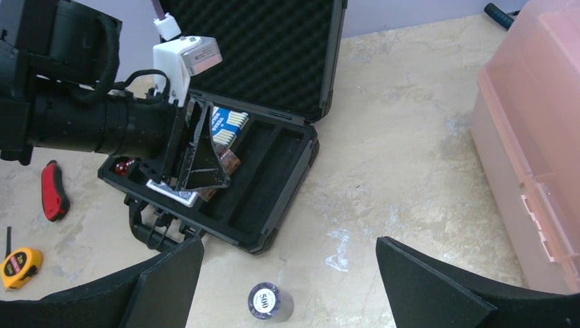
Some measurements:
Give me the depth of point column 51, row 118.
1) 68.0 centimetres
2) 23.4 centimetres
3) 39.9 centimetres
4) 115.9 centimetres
2) 23.4 centimetres
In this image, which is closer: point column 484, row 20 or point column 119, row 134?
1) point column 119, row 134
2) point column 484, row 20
1) point column 119, row 134
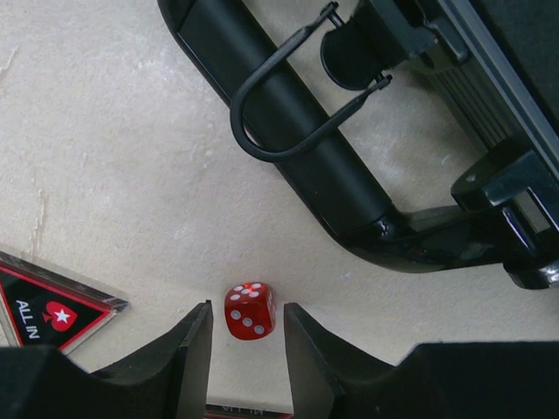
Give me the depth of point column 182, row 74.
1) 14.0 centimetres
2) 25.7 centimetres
1) 14.0 centimetres
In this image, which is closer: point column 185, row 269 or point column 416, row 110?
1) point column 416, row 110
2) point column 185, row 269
1) point column 416, row 110
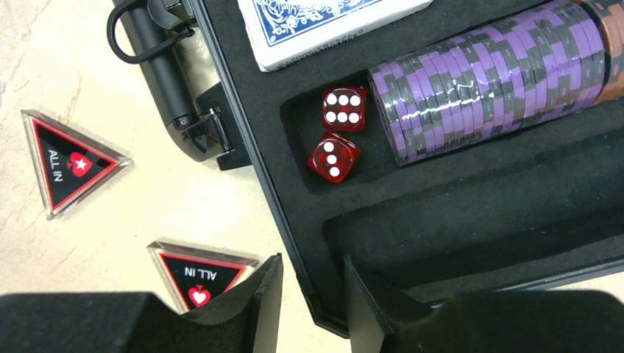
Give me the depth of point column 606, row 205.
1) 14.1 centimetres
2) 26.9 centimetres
1) 14.1 centimetres
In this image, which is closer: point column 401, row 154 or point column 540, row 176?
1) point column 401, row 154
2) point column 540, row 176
1) point column 401, row 154
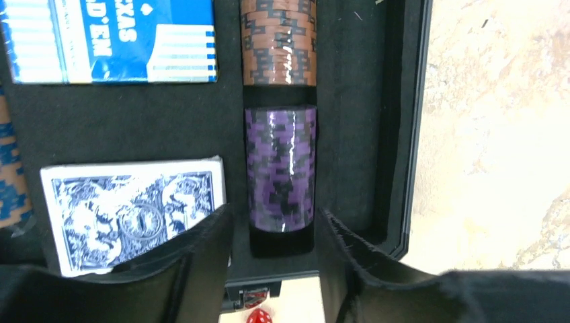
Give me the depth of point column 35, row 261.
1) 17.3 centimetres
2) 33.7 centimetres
1) 17.3 centimetres
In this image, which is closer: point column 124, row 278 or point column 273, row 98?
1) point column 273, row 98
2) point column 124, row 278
2) point column 124, row 278
